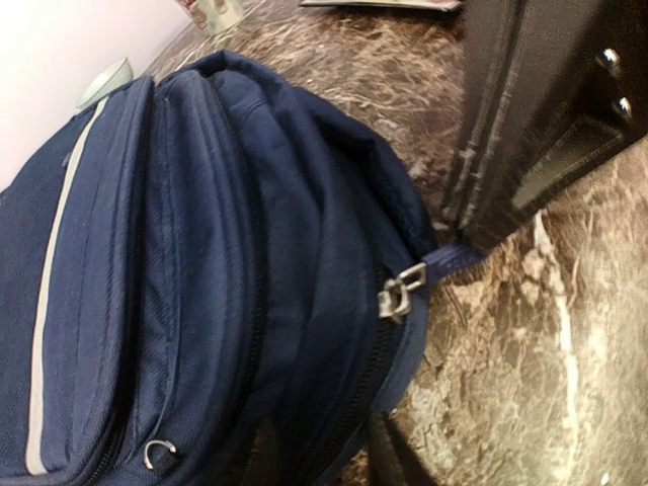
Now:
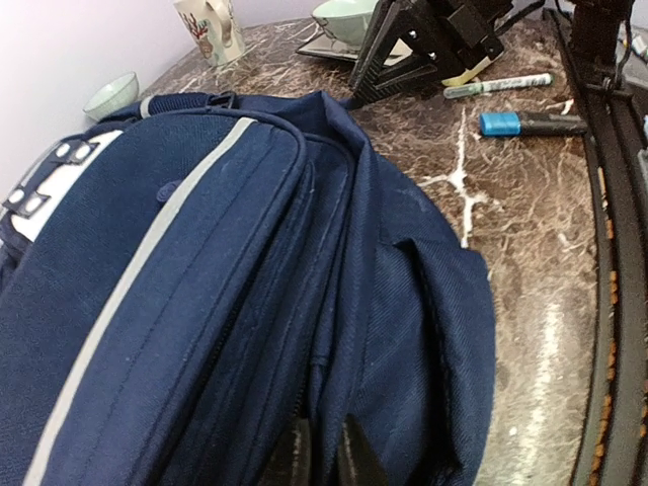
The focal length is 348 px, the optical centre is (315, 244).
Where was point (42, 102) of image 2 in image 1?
[31, 105]
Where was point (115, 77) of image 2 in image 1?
[108, 65]
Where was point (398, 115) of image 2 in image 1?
[430, 61]
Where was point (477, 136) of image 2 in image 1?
hidden
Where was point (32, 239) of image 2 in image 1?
out of view
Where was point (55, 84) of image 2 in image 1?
[43, 84]
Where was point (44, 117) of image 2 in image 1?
[36, 120]
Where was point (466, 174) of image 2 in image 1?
hidden
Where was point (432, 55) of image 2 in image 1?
out of view
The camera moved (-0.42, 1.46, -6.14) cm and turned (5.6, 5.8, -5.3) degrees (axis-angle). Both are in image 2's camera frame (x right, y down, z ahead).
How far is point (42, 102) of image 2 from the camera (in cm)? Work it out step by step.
In image 1: (31, 105)
Lens distortion: too large to triangulate
Depth by eye: about 43.2 cm
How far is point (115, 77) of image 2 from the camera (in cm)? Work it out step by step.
In image 1: (108, 65)
Lens distortion: too large to triangulate
Depth by eye: about 55.0 cm
